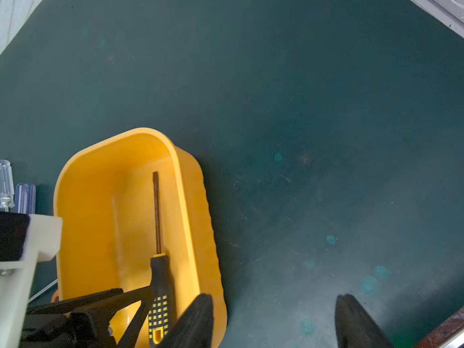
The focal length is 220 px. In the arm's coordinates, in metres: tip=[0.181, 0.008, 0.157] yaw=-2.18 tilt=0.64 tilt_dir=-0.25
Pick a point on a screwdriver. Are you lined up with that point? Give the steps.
Screwdriver: at (161, 313)
Where the gripper would land if lowered vertically: (304, 253)
Error right in the image ~ -0.165 m
Error up in the image ~ -0.070 m
Image right, in the arm's axes = (cos(yaw), sin(yaw)) = (cos(-2.18), sin(-2.18)) = (-0.572, -0.820)
Image up, in the arm's axes = (-sin(yaw), cos(yaw)) = (0.820, -0.572)
Move = error right * image right + error up * image up = -0.165 * (-0.572, -0.820) + (-0.070) * (0.820, -0.572) = (0.037, 0.175) m
New position = tip + move = (0.181, 0.008) + (0.037, 0.175) = (0.218, 0.183) m
Length of the move = sqrt(0.037**2 + 0.175**2) = 0.179 m
Lined up (within 0.02 m)? 0.179 >= 0.02, so no
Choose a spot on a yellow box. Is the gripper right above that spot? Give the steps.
Yellow box: at (104, 190)
Where the gripper would land if lowered vertically: (304, 253)
Error right in the image ~ -0.268 m
Error up in the image ~ 0.066 m
Image right, in the arm's axes = (cos(yaw), sin(yaw)) = (cos(-2.18), sin(-2.18)) = (-0.572, -0.820)
Image up, in the arm's axes = (-sin(yaw), cos(yaw)) = (0.820, -0.572)
Move = error right * image right + error up * image up = -0.268 * (-0.572, -0.820) + 0.066 * (0.820, -0.572) = (0.207, 0.182) m
New position = tip + move = (0.181, 0.008) + (0.207, 0.182) = (0.388, 0.190) m
Length of the move = sqrt(0.207**2 + 0.182**2) = 0.276 m
Lined up (within 0.02 m)? 0.276 >= 0.02, so no
